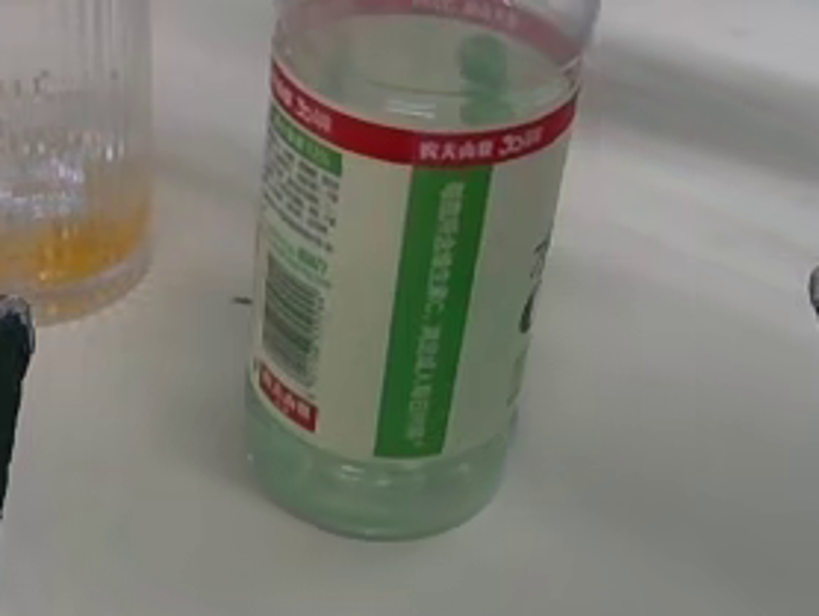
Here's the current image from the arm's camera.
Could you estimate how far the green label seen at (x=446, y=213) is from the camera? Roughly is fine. About 21 cm
